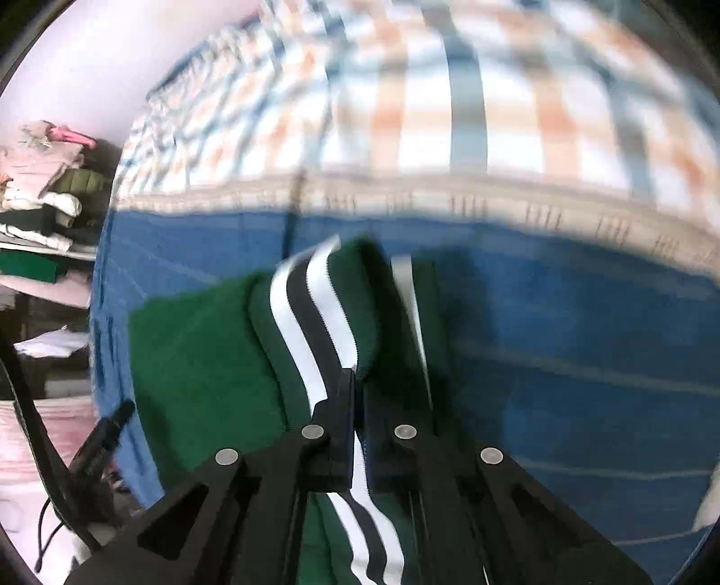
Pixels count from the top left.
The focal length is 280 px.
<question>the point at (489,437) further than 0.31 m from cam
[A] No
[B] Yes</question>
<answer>[A] No</answer>
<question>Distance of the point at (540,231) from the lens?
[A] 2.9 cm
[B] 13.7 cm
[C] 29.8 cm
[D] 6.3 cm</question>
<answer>[B] 13.7 cm</answer>
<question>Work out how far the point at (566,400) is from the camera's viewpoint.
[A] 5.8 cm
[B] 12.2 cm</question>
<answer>[B] 12.2 cm</answer>
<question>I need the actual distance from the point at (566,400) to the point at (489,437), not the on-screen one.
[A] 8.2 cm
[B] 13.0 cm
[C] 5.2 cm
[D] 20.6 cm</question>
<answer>[C] 5.2 cm</answer>
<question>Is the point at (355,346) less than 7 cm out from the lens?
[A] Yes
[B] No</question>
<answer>[B] No</answer>
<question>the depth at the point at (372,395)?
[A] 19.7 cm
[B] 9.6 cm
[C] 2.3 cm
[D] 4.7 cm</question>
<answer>[B] 9.6 cm</answer>
